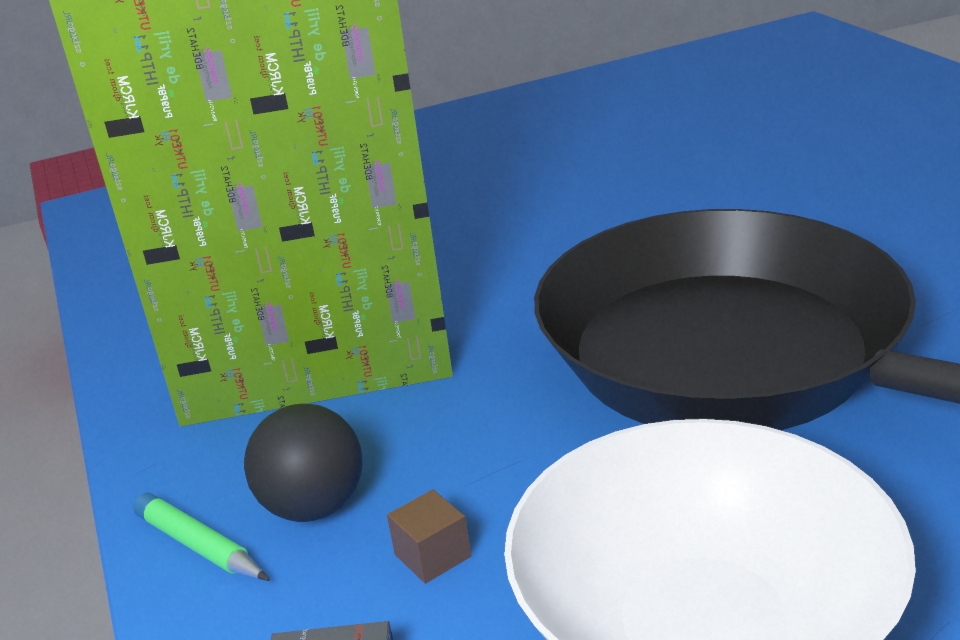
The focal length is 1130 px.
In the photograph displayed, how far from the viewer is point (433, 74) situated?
332.3cm

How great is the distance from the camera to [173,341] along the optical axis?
0.713 meters

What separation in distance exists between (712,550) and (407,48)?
2.843m

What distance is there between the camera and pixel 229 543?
2.029 feet

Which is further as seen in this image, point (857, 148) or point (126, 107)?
point (857, 148)

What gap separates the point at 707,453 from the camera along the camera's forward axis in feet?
1.974

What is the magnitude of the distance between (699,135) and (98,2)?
0.618m

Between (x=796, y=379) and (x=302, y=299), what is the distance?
315mm

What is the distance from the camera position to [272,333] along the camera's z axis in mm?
721

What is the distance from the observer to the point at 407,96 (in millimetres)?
658

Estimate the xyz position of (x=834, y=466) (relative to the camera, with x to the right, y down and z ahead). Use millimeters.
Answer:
(177, 73, 565)

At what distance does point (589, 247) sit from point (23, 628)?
1.365 m

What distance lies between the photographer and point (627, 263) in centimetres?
82.4

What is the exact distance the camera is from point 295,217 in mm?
684

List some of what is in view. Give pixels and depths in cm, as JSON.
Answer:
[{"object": "ball", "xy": [303, 462], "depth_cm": 61.0}, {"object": "pan", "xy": [733, 318], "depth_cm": 77.8}]

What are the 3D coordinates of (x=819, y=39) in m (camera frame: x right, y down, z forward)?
(0.379, -0.313, 1.259)

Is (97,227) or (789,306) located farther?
(97,227)
